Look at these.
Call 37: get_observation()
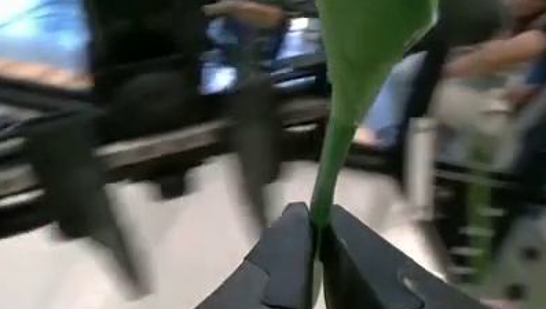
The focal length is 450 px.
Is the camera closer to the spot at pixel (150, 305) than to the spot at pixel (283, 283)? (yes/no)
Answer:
No.
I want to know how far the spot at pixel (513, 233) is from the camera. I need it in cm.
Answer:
75.3 centimeters.
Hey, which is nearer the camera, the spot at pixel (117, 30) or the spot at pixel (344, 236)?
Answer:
The spot at pixel (344, 236).
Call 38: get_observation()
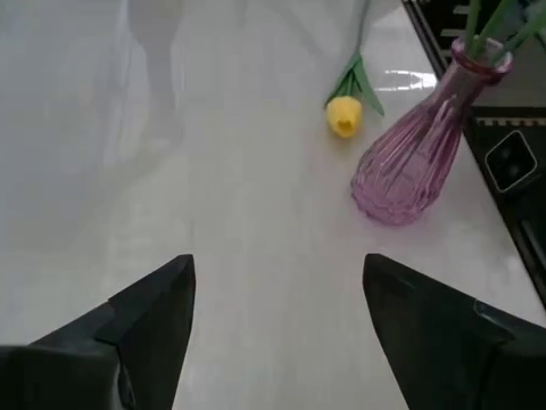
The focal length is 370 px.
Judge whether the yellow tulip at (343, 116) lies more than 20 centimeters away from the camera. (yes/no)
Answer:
Yes.
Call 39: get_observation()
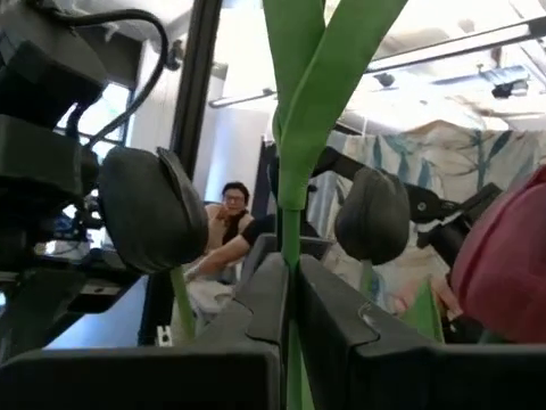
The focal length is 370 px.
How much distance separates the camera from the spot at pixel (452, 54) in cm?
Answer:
243.6 centimeters.
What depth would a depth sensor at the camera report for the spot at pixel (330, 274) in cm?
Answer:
9.1 centimeters.
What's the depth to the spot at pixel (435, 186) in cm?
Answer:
181.4 centimeters.
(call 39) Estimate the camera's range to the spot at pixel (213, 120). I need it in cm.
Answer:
387.2 centimeters.
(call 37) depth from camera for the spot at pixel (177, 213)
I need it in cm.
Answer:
50.6 centimeters.
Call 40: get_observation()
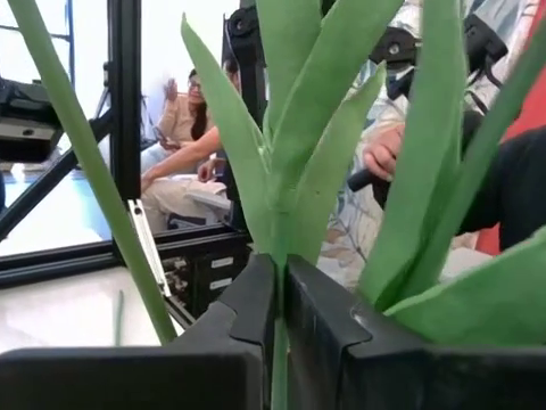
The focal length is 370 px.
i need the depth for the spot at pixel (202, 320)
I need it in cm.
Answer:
6.6 centimeters.
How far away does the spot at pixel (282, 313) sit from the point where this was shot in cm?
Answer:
9.8 centimeters.
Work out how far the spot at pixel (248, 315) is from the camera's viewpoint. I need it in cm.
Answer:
6.9 centimeters.
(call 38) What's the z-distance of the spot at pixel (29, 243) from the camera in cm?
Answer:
27.3 centimeters.
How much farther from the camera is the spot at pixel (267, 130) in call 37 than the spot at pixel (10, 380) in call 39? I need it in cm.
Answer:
16.5 centimeters.
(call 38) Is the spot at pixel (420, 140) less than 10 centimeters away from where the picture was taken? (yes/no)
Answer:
No.
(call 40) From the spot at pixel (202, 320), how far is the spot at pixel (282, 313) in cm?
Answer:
3.6 centimeters.
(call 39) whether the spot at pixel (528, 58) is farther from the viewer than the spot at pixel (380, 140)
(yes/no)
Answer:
Yes.
